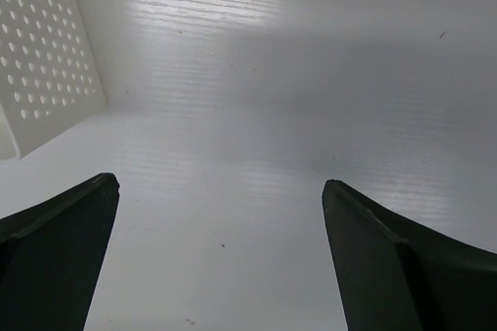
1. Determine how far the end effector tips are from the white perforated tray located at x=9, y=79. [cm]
12.5 cm from the fingertips.
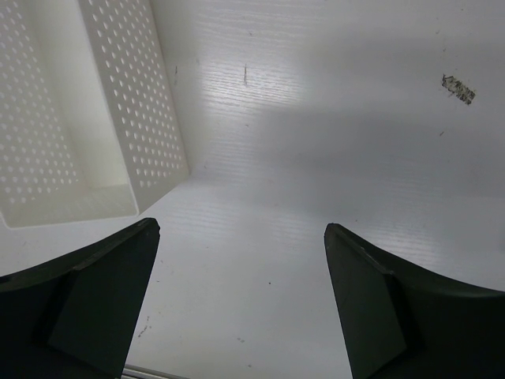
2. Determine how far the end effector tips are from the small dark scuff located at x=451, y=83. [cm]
21.8 cm from the fingertips.
